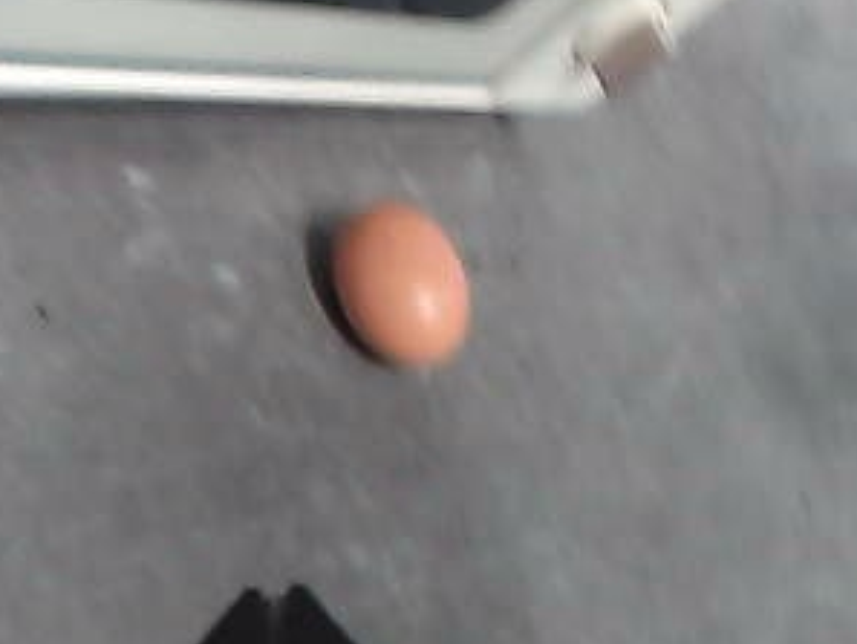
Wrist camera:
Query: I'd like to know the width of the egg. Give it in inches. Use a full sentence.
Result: In reality, the egg is 1.7 in wide.
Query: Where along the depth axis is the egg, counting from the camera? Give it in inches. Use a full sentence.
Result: Measured from the camera, the egg is 17.4 in away.
